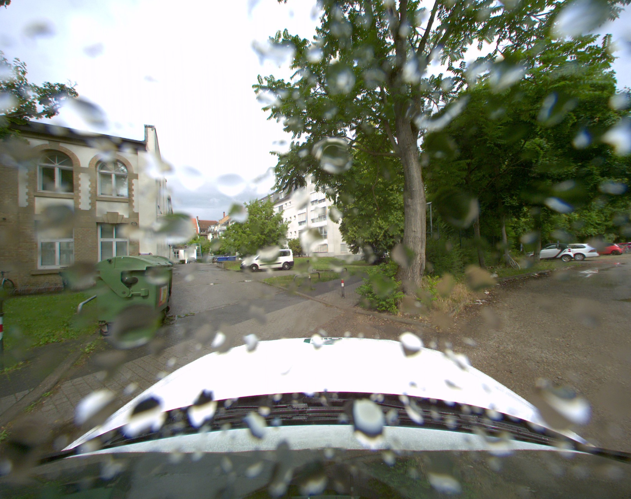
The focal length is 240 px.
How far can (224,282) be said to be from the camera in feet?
40.1

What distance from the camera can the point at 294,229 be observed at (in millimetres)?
47042

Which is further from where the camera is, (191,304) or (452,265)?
(452,265)

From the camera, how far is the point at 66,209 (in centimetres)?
1167

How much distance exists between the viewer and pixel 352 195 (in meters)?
6.15

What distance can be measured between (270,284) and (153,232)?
8.10 m

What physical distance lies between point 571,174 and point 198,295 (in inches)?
696

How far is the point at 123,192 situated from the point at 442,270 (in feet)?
54.0

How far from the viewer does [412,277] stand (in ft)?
17.5

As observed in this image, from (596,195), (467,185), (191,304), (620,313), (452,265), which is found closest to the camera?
(620,313)

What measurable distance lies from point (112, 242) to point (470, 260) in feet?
60.3

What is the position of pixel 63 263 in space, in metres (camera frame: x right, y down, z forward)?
(-13.09, 0.78, 12.06)

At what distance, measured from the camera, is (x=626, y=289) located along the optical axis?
7.11 m

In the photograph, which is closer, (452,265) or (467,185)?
(452,265)

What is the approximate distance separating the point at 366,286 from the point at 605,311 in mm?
4933

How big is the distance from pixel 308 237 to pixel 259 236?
15.9 meters

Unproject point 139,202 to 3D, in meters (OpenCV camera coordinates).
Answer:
(-9.98, -2.48, 13.08)

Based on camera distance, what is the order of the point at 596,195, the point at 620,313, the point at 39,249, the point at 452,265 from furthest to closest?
1. the point at 596,195
2. the point at 39,249
3. the point at 452,265
4. the point at 620,313

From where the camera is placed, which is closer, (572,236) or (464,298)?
(464,298)

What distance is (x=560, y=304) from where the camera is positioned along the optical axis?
5.65 meters

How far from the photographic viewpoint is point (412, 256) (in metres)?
5.32

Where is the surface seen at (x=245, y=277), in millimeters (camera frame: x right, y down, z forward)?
(-4716, 1837, 14877)

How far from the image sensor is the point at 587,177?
41.1 ft
